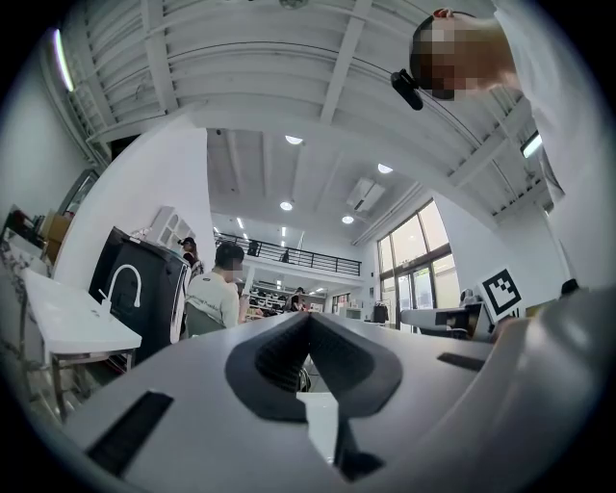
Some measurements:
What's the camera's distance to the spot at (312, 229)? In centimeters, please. 669.7 cm.
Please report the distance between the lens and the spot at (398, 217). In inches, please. 206.7 in.
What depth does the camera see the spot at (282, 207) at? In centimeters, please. 618.7 cm.
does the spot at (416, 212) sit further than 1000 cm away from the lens No.
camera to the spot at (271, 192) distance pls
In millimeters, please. 5883 mm.
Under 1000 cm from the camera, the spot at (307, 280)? Yes.
